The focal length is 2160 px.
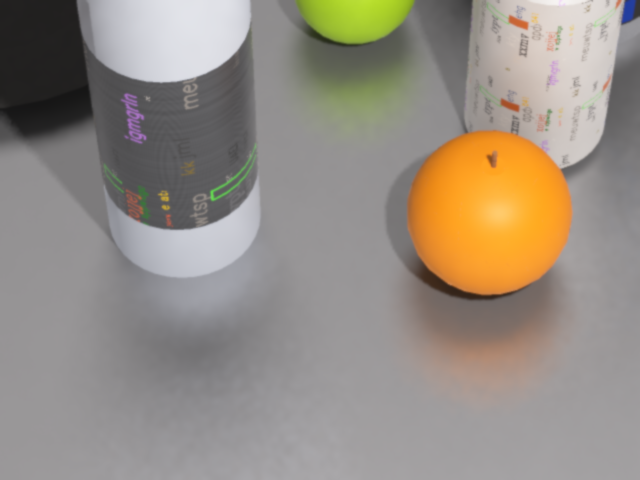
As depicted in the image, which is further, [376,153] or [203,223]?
[376,153]

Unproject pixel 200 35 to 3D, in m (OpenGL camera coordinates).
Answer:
(-0.051, 0.087, -0.923)

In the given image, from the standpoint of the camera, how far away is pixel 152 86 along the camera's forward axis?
3.096 ft

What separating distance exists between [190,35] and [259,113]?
0.206 metres

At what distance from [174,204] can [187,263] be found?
0.049m

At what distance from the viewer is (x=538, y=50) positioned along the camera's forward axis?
101.7 centimetres

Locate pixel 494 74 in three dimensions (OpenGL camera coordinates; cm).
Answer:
(8.5, 8.0, -104.6)

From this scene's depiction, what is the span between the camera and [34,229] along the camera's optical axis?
3.545 feet

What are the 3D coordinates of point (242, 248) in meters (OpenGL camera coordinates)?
(-0.038, -0.004, -1.067)

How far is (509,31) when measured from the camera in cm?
101.5

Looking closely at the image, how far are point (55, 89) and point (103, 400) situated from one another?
0.595 ft

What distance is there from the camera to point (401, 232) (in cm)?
107.8

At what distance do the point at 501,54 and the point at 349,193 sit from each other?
115mm

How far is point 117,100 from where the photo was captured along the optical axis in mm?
962

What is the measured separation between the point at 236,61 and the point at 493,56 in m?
0.145

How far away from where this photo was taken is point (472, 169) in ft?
3.313

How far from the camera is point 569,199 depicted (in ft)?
3.373

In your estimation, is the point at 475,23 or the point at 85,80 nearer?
the point at 475,23

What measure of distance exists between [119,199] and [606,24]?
245mm

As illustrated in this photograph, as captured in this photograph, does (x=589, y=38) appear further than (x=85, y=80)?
No

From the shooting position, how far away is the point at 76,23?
115.3 cm
